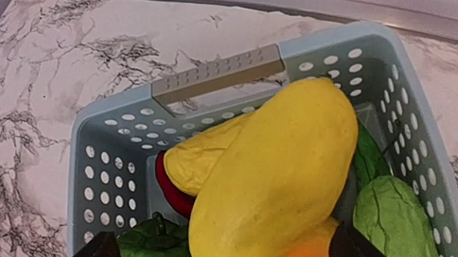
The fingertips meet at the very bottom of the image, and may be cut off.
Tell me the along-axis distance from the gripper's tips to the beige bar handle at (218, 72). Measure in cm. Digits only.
10.6
